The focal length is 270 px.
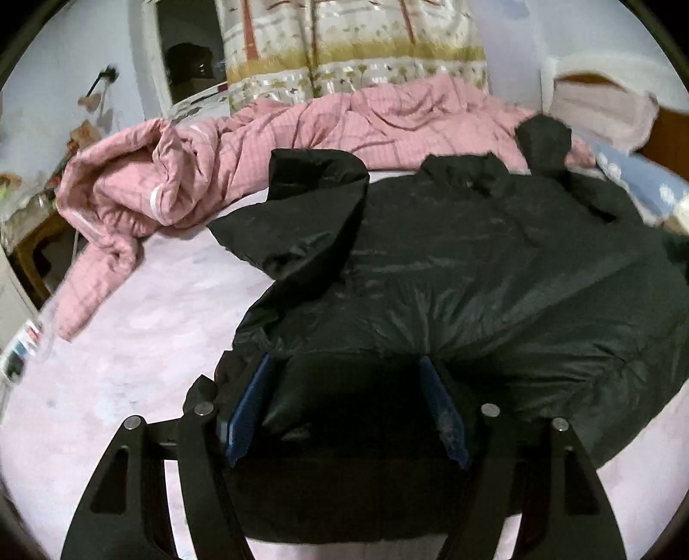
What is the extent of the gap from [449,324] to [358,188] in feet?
0.753

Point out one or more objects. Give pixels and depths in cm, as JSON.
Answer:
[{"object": "jacket", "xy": [473, 267], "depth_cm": 20.2}]

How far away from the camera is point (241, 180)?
0.473 meters

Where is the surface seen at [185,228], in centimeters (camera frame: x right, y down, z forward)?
(-30.1, -11.2, 43.4)

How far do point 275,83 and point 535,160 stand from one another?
98.2 centimetres

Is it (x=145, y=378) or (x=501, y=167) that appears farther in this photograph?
(x=501, y=167)

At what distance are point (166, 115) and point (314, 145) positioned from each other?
1.327 m

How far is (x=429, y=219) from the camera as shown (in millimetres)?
275

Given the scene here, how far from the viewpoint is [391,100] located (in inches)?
21.95

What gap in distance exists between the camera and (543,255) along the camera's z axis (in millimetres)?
200

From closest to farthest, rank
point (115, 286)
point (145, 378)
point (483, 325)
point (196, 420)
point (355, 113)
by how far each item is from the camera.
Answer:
1. point (196, 420)
2. point (483, 325)
3. point (145, 378)
4. point (115, 286)
5. point (355, 113)

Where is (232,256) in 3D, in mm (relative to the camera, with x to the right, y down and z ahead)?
(-142, -40, 318)

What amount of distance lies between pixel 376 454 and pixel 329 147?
1.811 ft

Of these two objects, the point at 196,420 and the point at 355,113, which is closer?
the point at 196,420

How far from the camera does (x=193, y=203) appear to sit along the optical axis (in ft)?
1.252

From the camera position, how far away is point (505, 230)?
24.1 centimetres

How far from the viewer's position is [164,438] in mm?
60

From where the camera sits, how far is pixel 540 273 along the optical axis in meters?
0.182
